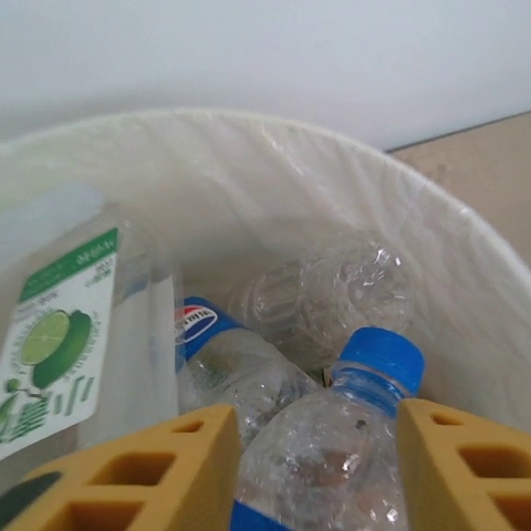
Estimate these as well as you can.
- In a horizontally flipped copy of this photo, which side would the bottle at <319, 469> be on compared with the green lime label at <43, 387>, left or right?
(1) right
(2) left
- 2
- If the robot must leave behind whichever item appears nearer the top of the photo, which of the bottle at <319, 469> or the green lime label at <43, 387> does it take?
(1) the green lime label
(2) the bottle
- 2
- When passing the bottle at <319, 469> over to the green lime label at <43, 387>, does the object travel rightward in the photo?
(1) yes
(2) no
- 2
